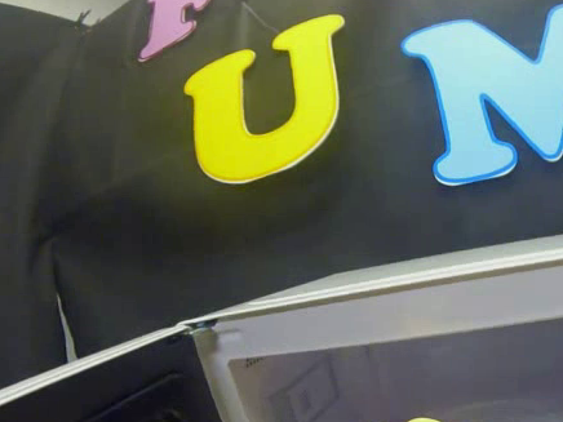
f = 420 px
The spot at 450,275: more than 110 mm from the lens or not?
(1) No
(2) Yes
(2) Yes
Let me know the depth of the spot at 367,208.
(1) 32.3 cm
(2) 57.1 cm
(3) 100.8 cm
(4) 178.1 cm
(2) 57.1 cm
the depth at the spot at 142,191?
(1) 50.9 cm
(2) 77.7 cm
(2) 77.7 cm
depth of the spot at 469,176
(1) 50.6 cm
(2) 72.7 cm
(1) 50.6 cm
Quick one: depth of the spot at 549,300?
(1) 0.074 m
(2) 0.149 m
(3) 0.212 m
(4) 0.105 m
(2) 0.149 m
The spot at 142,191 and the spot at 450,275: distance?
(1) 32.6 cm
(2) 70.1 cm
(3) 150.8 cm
(2) 70.1 cm
